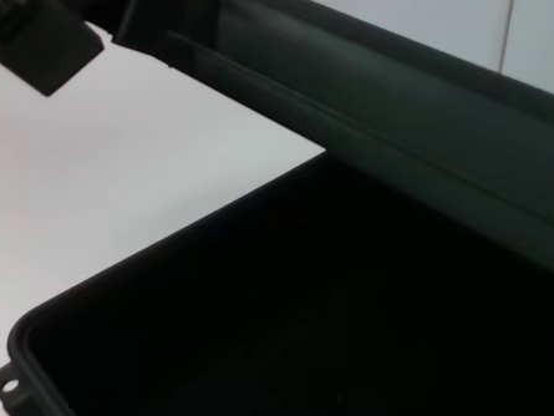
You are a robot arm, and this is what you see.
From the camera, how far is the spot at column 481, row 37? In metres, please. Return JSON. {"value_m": 0.539}
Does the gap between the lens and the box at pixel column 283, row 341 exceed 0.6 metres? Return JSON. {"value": false}
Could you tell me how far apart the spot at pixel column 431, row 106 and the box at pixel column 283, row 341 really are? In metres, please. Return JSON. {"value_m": 0.270}
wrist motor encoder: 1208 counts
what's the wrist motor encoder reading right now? 1208 counts
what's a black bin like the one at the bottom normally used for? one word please storage
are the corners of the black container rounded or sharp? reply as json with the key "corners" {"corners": "rounded"}
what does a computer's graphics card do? it renders the images and video that get shown on the screen.
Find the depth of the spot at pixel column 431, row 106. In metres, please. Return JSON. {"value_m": 0.145}
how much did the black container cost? i can't tell its price from the photo.
